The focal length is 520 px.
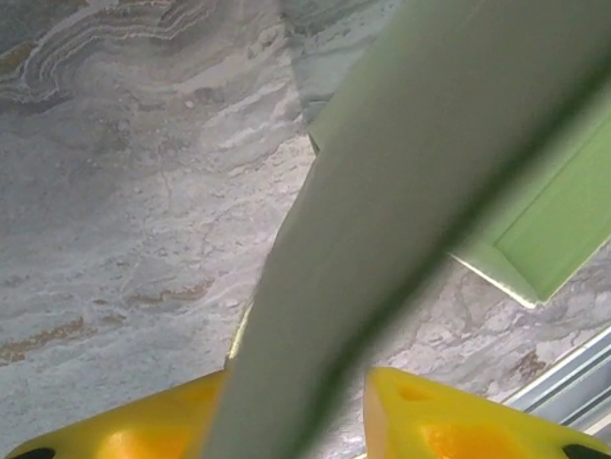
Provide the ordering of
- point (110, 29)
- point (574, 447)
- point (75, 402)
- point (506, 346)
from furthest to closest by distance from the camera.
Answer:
1. point (506, 346)
2. point (75, 402)
3. point (110, 29)
4. point (574, 447)

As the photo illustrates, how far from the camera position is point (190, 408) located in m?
0.076

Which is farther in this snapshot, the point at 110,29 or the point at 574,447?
the point at 110,29

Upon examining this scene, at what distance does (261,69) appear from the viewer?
0.587 ft

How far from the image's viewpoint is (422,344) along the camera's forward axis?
0.831 feet

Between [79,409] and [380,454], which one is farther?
[79,409]

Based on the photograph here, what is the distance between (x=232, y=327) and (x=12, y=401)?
3.88 inches

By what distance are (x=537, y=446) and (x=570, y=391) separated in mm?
263

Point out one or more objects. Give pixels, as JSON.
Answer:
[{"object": "paper box", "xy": [463, 83]}]

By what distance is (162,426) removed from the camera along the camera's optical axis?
7.1 cm

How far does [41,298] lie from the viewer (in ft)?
0.663

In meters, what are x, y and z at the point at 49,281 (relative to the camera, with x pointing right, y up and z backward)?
(-0.099, -0.020, -0.199)

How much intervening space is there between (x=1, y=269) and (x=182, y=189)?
7.5 cm

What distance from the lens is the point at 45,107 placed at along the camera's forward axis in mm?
170

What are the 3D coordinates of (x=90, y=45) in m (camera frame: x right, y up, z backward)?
(-0.070, 0.060, -0.164)

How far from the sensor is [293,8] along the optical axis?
0.564 feet

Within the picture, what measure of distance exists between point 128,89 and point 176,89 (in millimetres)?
16

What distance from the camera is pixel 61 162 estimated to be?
0.590 ft
